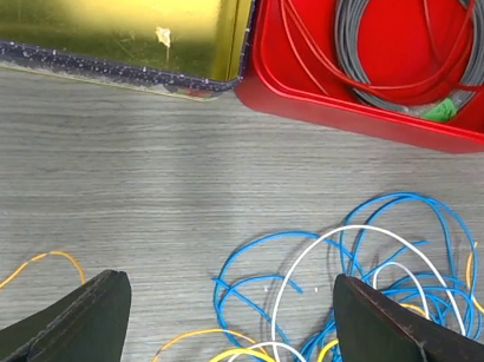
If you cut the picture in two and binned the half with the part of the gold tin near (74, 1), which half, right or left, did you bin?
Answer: left
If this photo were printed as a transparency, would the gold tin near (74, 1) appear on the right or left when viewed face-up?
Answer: left
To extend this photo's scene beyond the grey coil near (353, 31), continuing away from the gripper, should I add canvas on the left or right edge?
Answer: right
